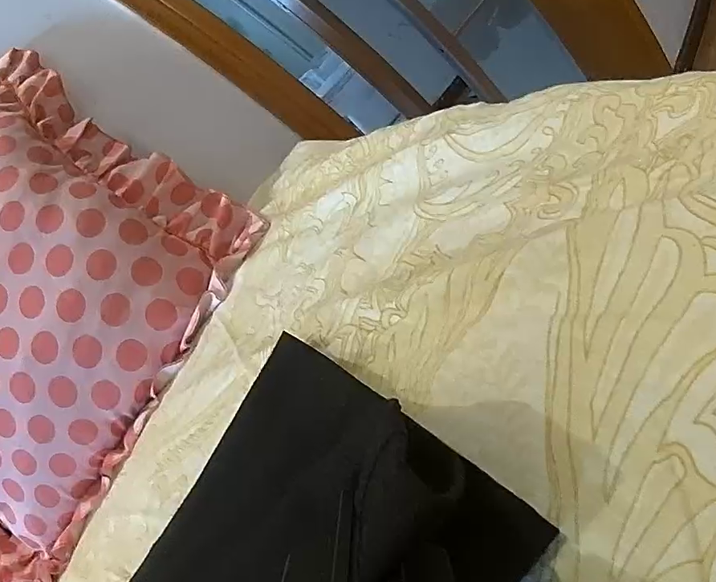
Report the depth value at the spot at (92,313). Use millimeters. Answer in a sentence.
The spot at (92,313) sits 382 mm from the camera.

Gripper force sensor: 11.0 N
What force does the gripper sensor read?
11.0 N

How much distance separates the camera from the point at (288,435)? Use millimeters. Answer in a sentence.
The camera's distance to the point at (288,435) comes out to 196 mm.

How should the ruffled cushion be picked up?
Grip its soft body gently, not the frill

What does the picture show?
A pink polka-dot pillow with ruffled edges and a flat black item lie on a yellow patterned bed cover, with a wooden-framed piece of furniture behind.

